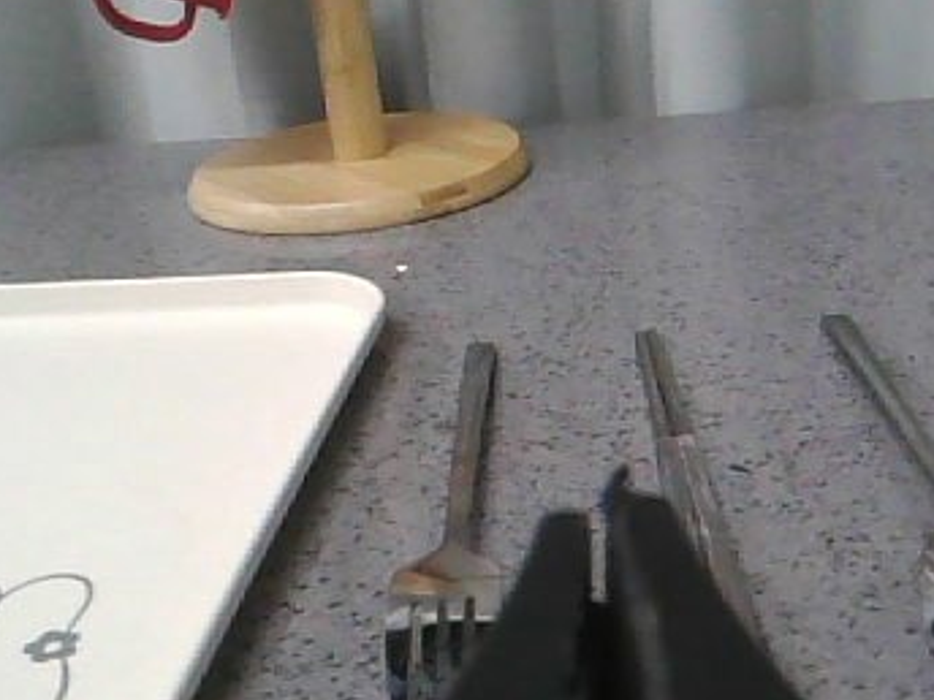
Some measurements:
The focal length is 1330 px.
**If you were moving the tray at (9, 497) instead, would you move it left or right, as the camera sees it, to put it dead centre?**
right

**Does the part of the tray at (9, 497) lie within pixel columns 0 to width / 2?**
yes

